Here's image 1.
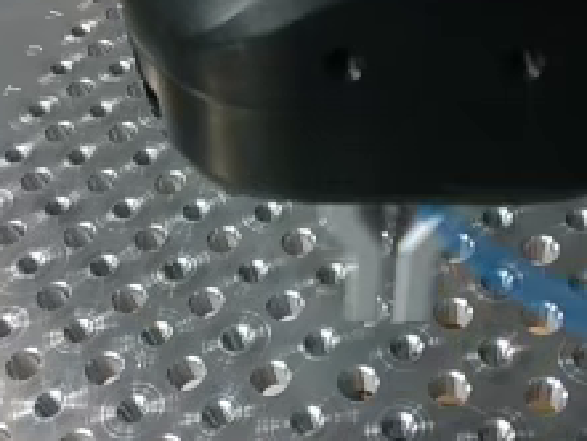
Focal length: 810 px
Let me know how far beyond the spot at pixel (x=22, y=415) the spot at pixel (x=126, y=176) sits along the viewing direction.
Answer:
The gap is 4.7 cm.
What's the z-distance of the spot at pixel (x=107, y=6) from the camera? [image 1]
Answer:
29.0 cm or so.
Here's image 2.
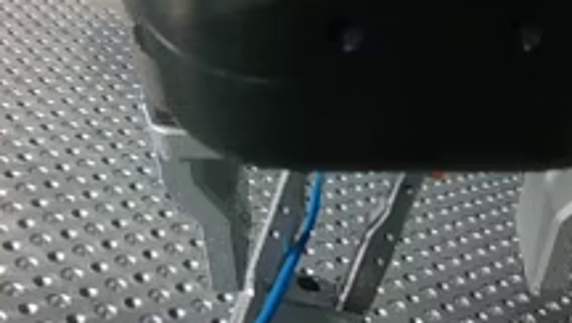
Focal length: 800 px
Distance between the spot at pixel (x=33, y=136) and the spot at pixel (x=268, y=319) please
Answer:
About 32.6 cm apart.
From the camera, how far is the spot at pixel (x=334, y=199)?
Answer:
Approximately 50.2 cm.
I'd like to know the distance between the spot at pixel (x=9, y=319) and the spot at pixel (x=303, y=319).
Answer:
Approximately 18.7 cm.
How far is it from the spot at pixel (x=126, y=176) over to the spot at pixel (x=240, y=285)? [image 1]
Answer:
Around 5.4 cm.
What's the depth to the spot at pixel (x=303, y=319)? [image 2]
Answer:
Maybe 19.0 cm.
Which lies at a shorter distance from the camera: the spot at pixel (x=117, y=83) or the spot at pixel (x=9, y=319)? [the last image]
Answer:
Pretty sure it's the spot at pixel (x=9, y=319).
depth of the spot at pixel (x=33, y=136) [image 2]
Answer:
Maybe 46.9 cm.
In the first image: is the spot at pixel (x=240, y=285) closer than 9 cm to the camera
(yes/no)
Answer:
No
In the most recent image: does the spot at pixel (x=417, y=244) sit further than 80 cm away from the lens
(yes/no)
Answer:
No
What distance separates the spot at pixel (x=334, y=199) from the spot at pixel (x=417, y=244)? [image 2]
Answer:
About 5.9 cm apart.
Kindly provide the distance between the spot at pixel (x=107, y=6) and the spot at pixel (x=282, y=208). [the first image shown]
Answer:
12.1 cm or so.
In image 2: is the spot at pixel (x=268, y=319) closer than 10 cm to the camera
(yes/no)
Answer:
No
